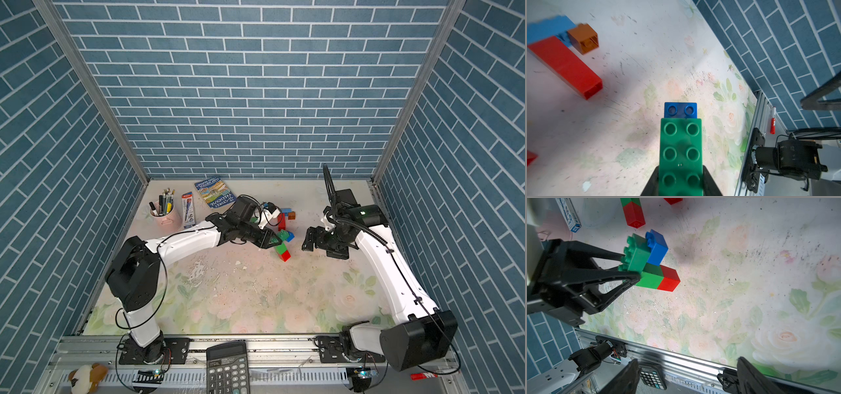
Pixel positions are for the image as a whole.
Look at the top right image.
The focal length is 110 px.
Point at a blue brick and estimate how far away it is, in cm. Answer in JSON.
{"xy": [680, 110], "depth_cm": 9.3}
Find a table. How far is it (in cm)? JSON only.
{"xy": [645, 50], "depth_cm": 25.2}
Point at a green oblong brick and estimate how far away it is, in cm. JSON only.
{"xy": [681, 152], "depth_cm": 7.8}
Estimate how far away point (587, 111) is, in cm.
17.3
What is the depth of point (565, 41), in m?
0.166
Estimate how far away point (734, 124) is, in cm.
37.1
